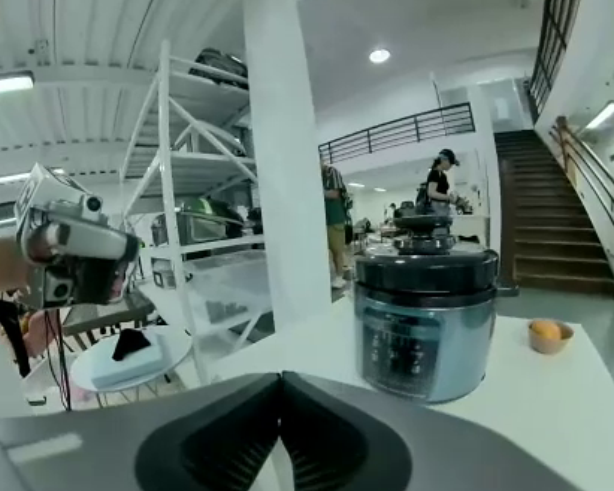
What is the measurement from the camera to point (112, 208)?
13.936 ft

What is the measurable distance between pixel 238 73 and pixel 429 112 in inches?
246.60

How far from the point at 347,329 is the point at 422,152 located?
21.356 ft

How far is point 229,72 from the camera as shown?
102.2 cm

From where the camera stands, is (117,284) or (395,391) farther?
(395,391)

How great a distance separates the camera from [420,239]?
1.173 ft

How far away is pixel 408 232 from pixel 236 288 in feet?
3.25

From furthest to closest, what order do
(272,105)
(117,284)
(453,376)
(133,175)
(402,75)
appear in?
1. (402,75)
2. (133,175)
3. (272,105)
4. (453,376)
5. (117,284)

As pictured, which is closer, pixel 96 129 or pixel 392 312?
pixel 392 312

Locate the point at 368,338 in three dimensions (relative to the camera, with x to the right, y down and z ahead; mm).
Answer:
(96, 140, 325)

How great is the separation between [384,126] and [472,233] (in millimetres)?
5268

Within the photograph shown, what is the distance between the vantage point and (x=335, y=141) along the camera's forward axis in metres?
7.31

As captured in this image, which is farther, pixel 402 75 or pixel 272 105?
pixel 402 75

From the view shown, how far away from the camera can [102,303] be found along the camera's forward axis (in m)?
0.18

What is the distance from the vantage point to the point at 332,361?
1.512 ft

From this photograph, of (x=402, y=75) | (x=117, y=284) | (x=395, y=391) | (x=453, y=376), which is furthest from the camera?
(x=402, y=75)

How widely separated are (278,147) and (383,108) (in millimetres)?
6636

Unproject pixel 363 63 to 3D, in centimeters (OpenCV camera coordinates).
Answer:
(158.5, -483.9, 516.6)

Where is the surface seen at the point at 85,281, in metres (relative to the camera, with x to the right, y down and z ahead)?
(-0.235, 0.034, 0.174)

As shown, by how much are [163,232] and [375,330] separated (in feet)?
5.43

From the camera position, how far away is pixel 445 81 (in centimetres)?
504.6

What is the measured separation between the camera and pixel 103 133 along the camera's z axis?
2.59 m

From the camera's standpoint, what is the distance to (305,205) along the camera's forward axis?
1.11 m
